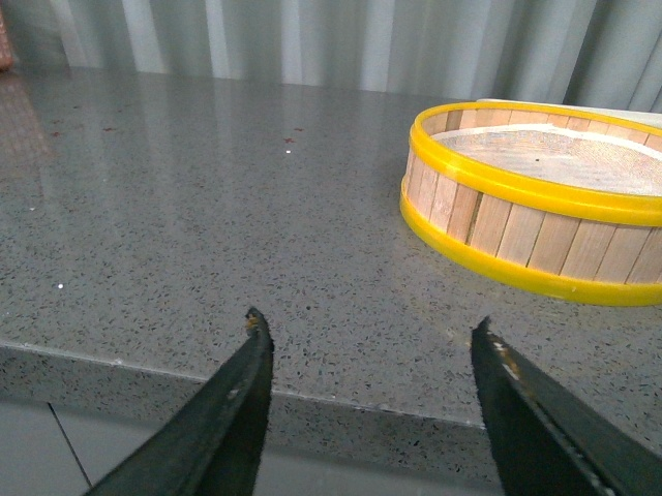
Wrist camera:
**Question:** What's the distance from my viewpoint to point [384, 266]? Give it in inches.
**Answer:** 10.2

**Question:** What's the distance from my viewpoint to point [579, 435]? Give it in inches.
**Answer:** 2.6

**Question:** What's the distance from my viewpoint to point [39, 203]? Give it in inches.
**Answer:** 12.3

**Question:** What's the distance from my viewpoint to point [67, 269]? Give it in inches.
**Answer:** 9.5

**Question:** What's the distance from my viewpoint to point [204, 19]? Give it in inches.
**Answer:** 28.7

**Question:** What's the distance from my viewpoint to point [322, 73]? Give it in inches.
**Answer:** 29.9

